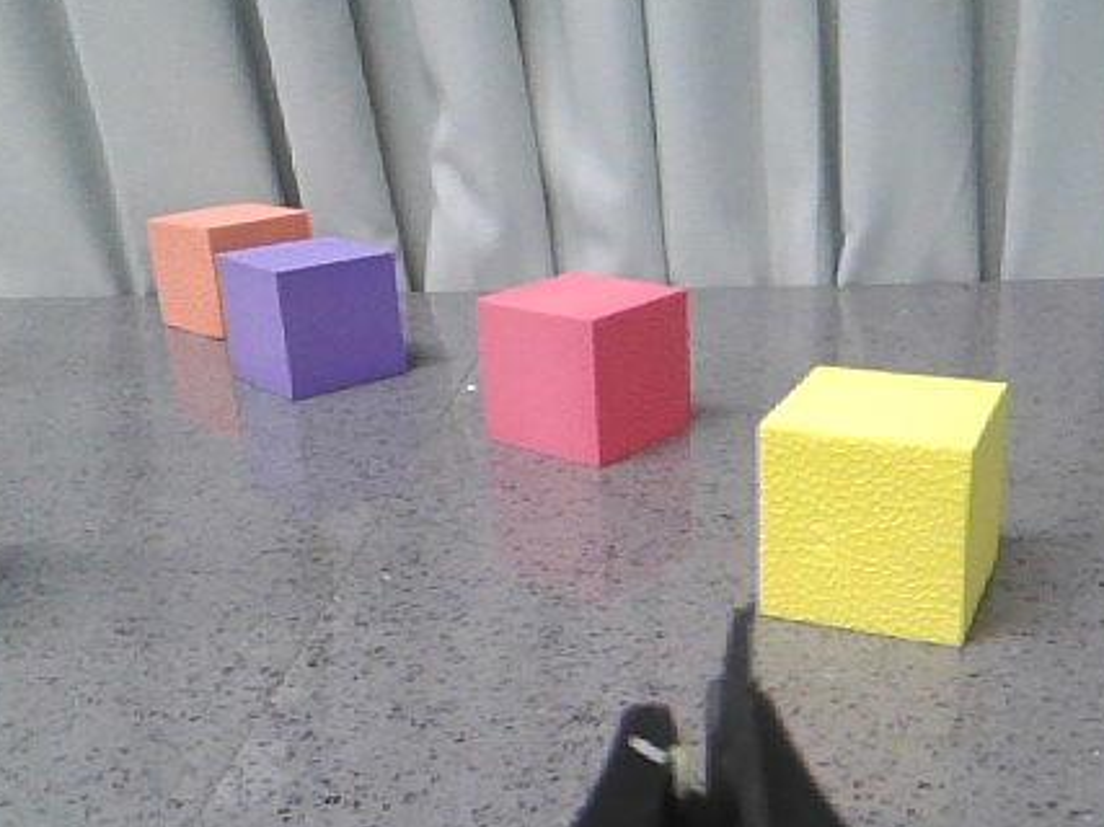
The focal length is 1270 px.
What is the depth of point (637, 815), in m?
0.09
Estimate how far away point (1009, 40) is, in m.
0.73
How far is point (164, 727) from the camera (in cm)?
32.8
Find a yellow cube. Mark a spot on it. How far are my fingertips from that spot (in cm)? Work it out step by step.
Where the fingertips would meet: at (709, 797), depth ≈ 11.7 cm
Yellow cube: at (882, 466), depth ≈ 34.4 cm
Ahead = object depth − fingertip depth = 34.4 − 11.7 = 22.7 cm
Right of the fingertips ≈ 5.3 cm
Down from the fingertips ≈ -2.7 cm
Total distance = √(ahead² + right² + down²) = √(22.7² + 5.3² + (-2.7)²) = 23.5 cm
